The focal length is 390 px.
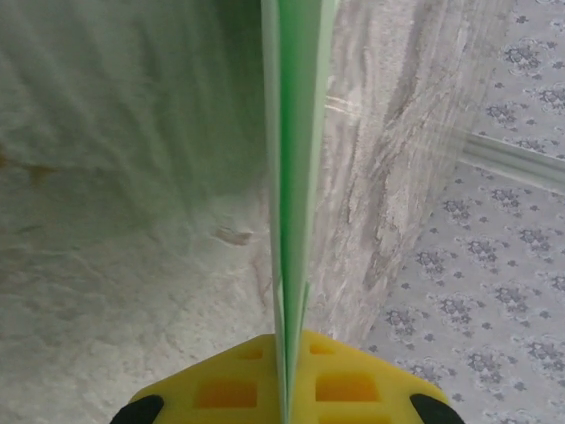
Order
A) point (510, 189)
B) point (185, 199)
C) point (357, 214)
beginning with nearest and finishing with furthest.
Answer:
point (185, 199), point (357, 214), point (510, 189)

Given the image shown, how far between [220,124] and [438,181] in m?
0.508

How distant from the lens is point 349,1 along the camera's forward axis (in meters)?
0.144

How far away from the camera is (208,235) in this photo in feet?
0.423

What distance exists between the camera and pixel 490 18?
39.9 cm

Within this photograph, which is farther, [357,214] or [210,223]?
[357,214]

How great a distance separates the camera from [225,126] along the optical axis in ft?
0.372

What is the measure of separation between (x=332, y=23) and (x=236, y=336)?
0.453 ft

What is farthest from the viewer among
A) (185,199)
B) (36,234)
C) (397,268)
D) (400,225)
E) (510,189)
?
(510,189)

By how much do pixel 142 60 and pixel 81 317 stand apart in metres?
0.064

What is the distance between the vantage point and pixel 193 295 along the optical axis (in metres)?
0.136

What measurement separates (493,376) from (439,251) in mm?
203

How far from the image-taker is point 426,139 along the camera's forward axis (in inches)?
14.47

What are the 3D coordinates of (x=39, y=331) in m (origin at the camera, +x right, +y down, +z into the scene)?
(-0.055, 0.027, 0.088)

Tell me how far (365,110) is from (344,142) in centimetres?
2.3

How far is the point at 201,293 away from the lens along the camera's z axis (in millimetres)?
140

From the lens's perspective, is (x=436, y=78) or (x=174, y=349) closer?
(x=174, y=349)

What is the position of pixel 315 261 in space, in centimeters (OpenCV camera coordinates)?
(2.0, 2.9, 23.4)

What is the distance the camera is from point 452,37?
29.6cm

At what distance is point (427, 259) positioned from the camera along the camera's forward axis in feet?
2.169

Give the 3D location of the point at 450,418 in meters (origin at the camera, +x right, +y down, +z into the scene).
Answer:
(0.024, 0.030, 0.056)

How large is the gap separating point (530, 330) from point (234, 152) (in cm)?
62.2

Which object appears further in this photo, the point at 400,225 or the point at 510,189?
the point at 510,189
